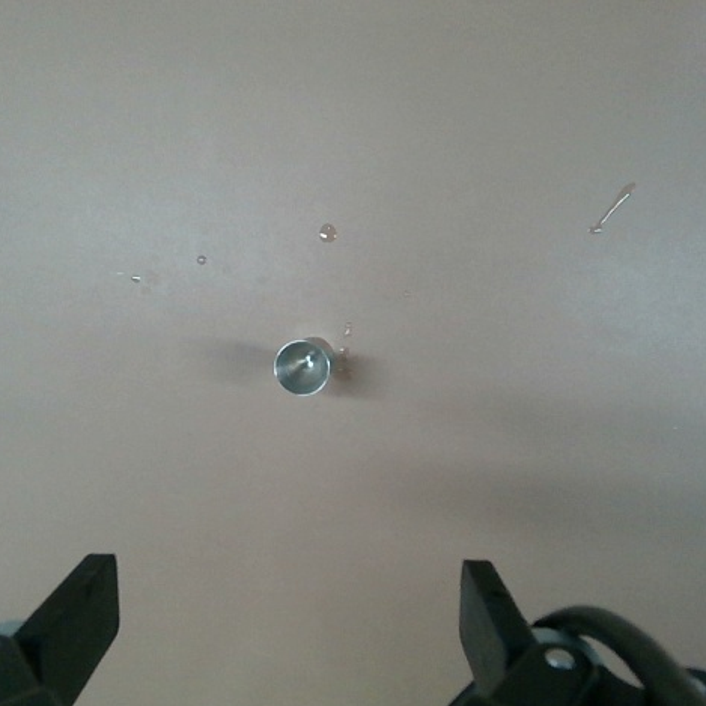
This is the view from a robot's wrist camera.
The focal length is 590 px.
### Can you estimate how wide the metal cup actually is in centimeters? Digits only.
6.2

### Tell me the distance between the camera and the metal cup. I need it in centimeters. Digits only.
61.3

